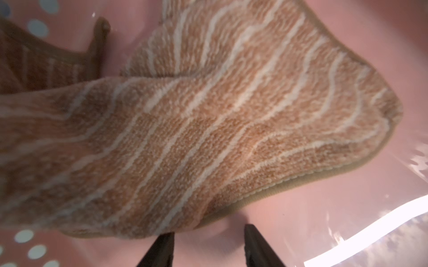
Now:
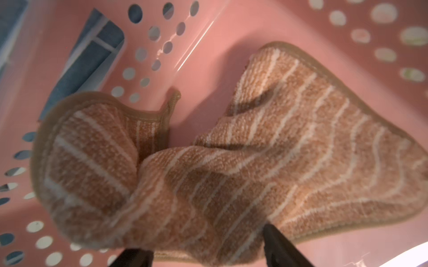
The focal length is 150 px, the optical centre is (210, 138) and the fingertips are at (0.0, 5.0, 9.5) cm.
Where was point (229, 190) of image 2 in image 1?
[160, 140]
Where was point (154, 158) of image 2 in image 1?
[45, 94]
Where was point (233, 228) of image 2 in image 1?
[166, 188]
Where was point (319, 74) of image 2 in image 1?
out of view
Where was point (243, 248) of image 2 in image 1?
[175, 210]
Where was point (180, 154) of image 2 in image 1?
[87, 88]
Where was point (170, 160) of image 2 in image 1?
[72, 97]
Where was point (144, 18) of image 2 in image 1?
out of view
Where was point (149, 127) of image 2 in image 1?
[69, 70]
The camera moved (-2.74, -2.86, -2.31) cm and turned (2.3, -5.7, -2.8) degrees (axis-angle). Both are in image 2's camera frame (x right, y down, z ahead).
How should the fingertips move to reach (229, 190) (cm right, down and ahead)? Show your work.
Match in image 1: (160, 140)
Lens distortion: small
Corrected for the turn = (160, 140) rotated by (-2.3, 5.7, 2.8) degrees = (176, 144)
Disparity in x = 176 - 229 = -53 px
Pixels from centre = 176 - 210 = -34 px
Depth = (focal length * move right - pixels from centre * move ahead) / disparity = (150 * (-2.74) - (-34) * (-2.31)) / (-53) = (-411 - 78.54) / (-53) = -489.54 / (-53) = 9.2 cm
Right of the camera ~ 1.1 cm
Down from the camera ~ 3.0 cm
From the fingertips = (right, down, depth) - fingertips = (1.1, 3.0, 9.2) - (0.0, 5.0, 9.5) = (1.1, -2.0, -0.3) cm
Would closing now pinch that exact spot? no
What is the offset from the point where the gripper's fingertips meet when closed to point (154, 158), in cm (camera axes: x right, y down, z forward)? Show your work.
Match in image 1: (45, 94)
Lens distortion: small
Corrected for the turn = (45, 94) rotated by (-2.3, 5.7, 2.8) degrees = (78, 97)
Disparity in x = 78 - 154 = -76 px
Pixels from centre = 78 - 210 = -132 px
Depth = (focal length * move right - pixels from centre * move ahead) / disparity = (150 * (-2.74) - (-132) * (-2.31)) / (-76) = (-411 - 304.92) / (-76) = -715.92 / (-76) = 9.4 cm
Right of the camera = (x - centre x) * depth / focal length = (154 - 210) * 9.4 / 150 = -3.5 cm
Down from the camera = (y - centre y) * depth / focal length = (158 - 138) * 9.4 / 150 = 1.3 cm
From the fingertips = (right, down, depth) - fingertips = (-3.5, 1.3, 9.4) - (0.0, 5.0, 9.5) = (-3.5, -3.7, -0.1) cm
Would closing now pinch that exact spot? no
